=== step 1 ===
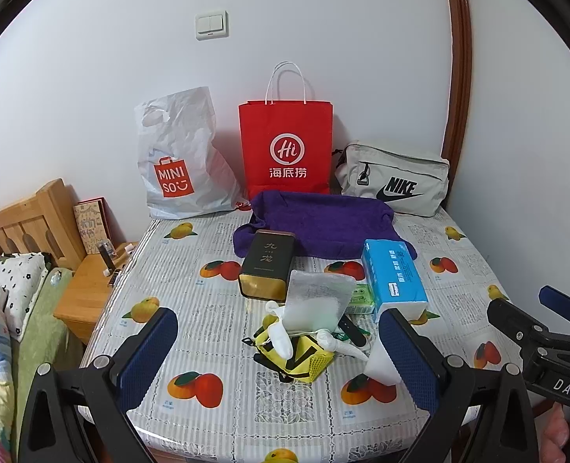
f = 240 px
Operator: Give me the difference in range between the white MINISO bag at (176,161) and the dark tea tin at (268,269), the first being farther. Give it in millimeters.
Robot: 102
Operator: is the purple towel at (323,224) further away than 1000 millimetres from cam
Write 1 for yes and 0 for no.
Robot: 0
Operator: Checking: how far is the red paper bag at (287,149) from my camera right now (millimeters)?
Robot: 585
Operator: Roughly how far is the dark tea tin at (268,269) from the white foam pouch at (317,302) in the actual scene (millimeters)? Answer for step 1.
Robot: 105
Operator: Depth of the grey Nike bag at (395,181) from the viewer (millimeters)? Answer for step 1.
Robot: 606
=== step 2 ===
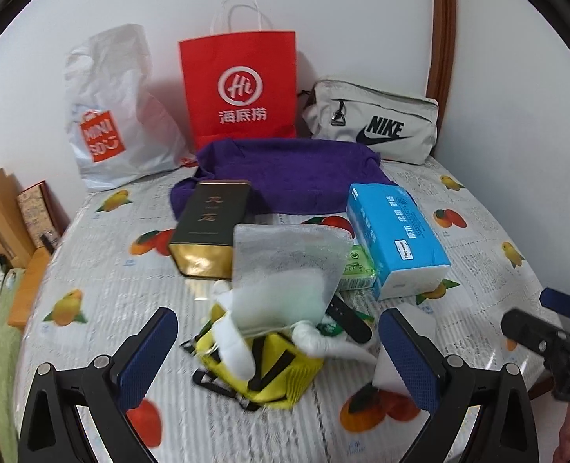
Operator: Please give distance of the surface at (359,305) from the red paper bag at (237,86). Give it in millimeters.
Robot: 441
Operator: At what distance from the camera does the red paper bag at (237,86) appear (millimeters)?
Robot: 410
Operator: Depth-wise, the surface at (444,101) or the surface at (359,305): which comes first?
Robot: surface at (359,305)
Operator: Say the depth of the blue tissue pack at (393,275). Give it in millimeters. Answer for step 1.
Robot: 375
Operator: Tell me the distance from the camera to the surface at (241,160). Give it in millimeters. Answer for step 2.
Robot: 484
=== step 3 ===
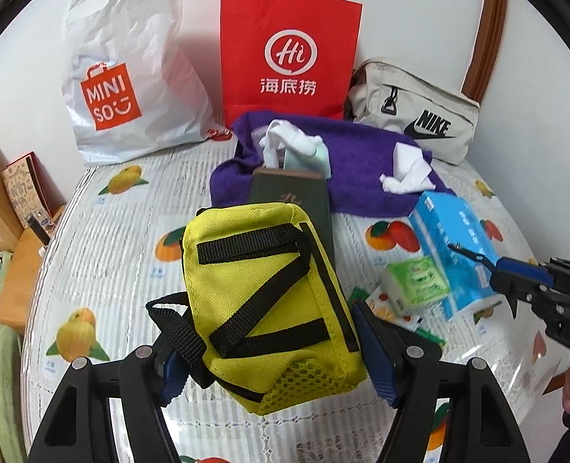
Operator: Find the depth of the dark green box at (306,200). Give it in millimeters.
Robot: 222
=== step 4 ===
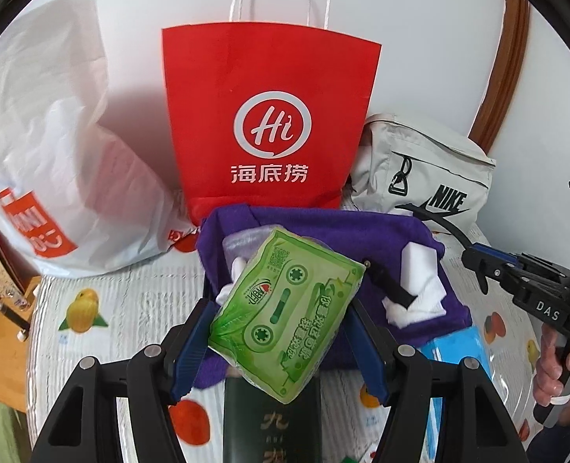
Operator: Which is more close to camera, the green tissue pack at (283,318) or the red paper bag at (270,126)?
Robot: green tissue pack
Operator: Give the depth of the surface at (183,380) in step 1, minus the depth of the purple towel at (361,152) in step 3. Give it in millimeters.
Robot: -130
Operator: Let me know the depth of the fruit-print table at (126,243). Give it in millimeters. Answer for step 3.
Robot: 242
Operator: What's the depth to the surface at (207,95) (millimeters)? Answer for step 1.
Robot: 463
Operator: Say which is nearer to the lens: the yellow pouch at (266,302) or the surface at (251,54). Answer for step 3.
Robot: yellow pouch at (266,302)
